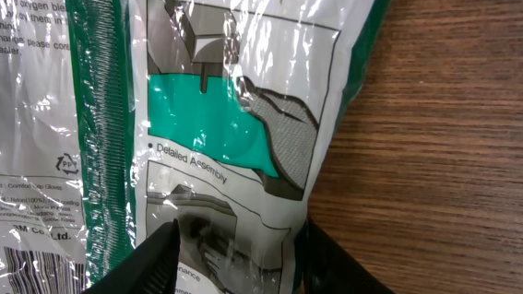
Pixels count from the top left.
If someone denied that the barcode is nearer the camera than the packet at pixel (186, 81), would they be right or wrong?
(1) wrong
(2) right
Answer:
2
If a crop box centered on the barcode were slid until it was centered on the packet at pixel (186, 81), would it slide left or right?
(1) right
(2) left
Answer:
1
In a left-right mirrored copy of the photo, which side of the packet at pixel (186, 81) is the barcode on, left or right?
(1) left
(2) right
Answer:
2
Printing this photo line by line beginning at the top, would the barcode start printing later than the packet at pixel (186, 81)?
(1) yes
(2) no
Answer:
1
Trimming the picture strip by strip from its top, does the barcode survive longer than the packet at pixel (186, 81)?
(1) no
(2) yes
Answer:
2
